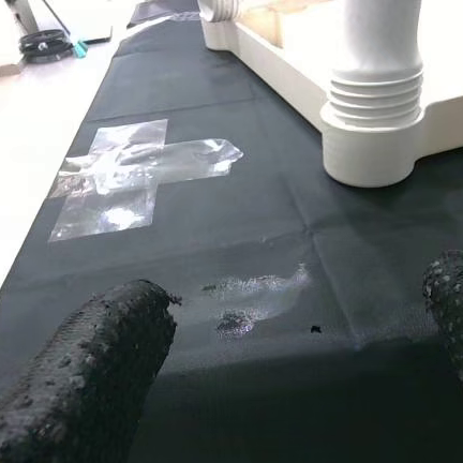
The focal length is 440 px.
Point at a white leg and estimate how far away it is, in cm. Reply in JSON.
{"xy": [371, 115], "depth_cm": 20.2}
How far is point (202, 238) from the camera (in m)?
0.21
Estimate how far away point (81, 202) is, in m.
0.25
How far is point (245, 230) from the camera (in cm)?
21.1
